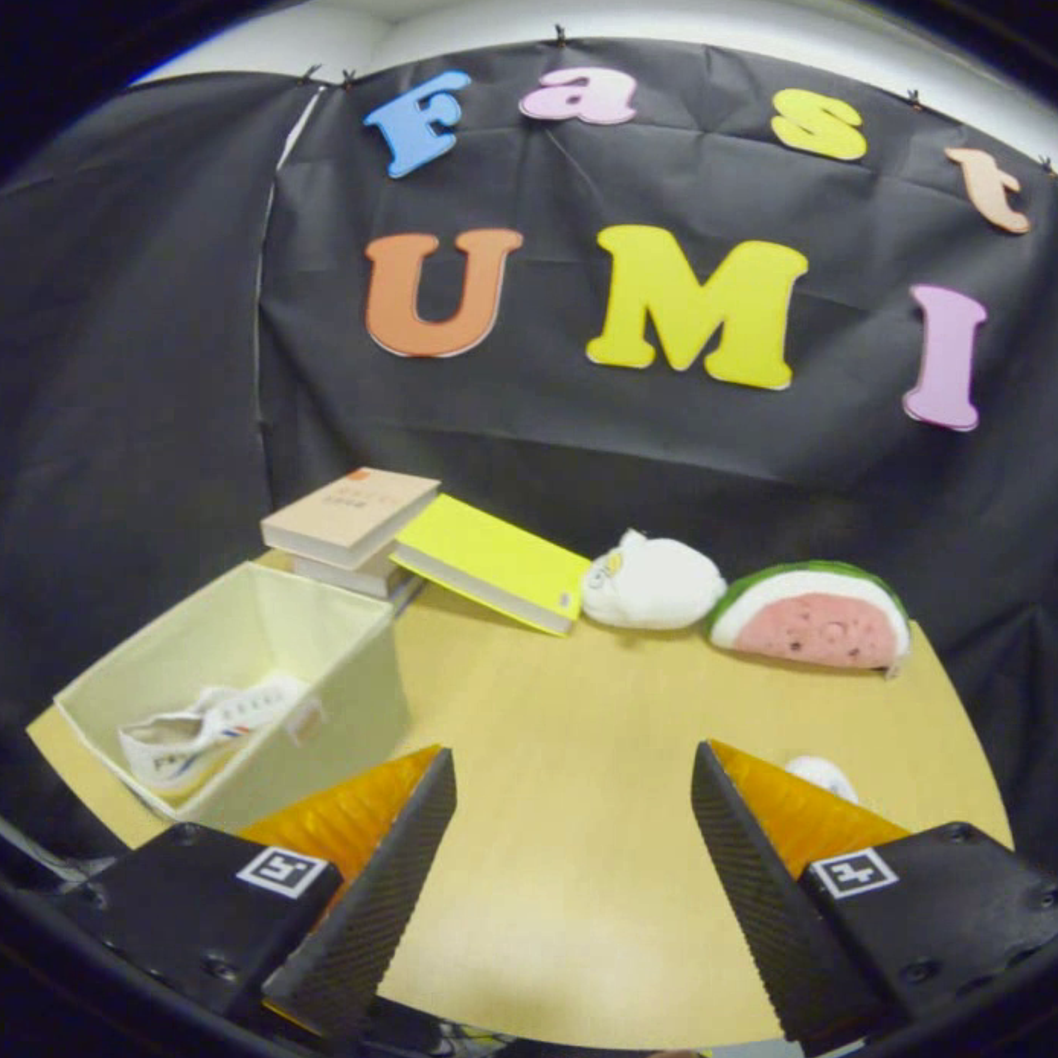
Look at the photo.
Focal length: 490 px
Operator: Tell me the width of the white plush toy in the real world. (in inches) A rough figure will do.
Robot: 7 inches
Operator: What distance is the watermelon-slice cushion from the camera at, in inches? A rough figure will do.
Robot: 23 inches.
Operator: Need depth of the white plush toy from the camera. (in inches) A rough figure will do.
Robot: Approximately 25 inches.
